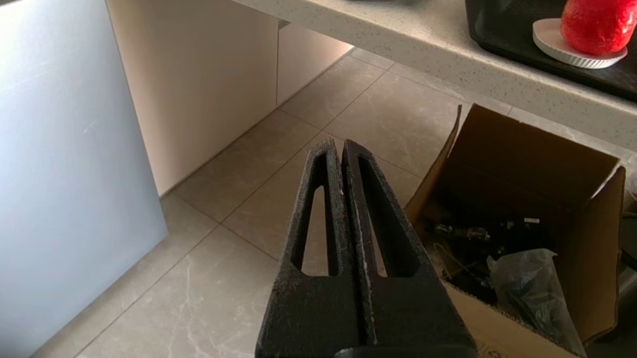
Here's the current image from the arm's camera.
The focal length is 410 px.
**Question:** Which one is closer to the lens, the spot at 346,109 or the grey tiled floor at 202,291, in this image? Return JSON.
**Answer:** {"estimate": "grey tiled floor at 202,291"}

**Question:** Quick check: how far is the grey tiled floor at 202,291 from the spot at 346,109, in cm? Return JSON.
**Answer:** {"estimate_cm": 101.1}

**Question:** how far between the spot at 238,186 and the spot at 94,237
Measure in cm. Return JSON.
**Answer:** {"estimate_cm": 55.4}

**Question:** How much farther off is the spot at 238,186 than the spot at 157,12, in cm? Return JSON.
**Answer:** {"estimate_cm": 49.7}

